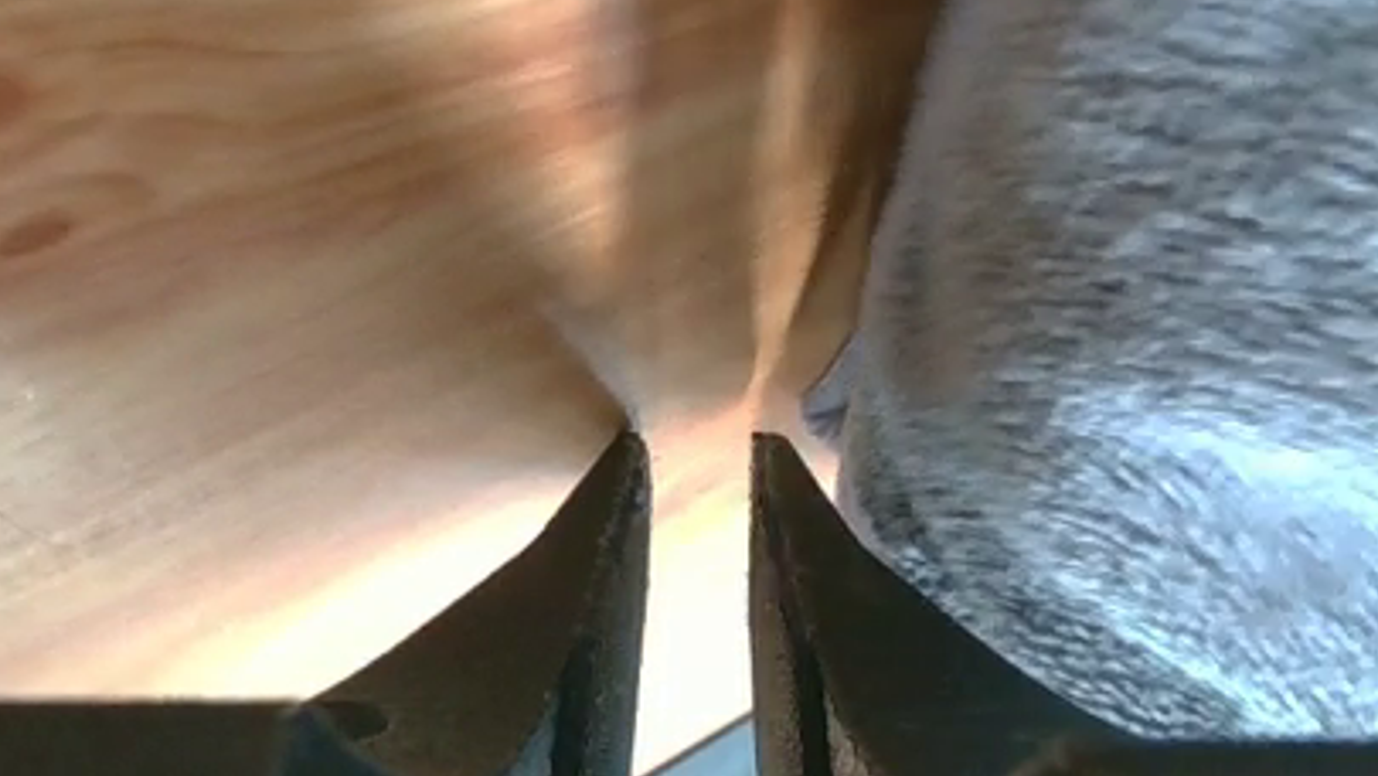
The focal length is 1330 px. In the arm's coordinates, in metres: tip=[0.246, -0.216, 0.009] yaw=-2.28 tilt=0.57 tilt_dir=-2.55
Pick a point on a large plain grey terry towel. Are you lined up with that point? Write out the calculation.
Large plain grey terry towel: pixel (1304, 382)
Spot straight below the gripper: (671, 432)
Gap right in the picture ≈ 0.033 m
Gap up in the picture ≈ 0.048 m
Picture right, in the arm's axes = (cos(yaw), sin(yaw)) = (cos(-2.28), sin(-2.28)) = (-0.651, -0.759)
Picture up, in the arm's axes = (-sin(yaw), cos(yaw)) = (0.759, -0.651)
Move = gap right × picture right + gap up × picture up = 0.033 × (-0.651, -0.759) + 0.048 × (0.759, -0.651) = (0.015, -0.056) m
Target = tip + move = (0.246, -0.216) + (0.015, -0.056) = (0.261, -0.272) m
Length of the move = √(0.015² + (-0.056)²) = 0.058 m
Lined up (within 0.02 m)? 0.058 ≥ 0.02, so no
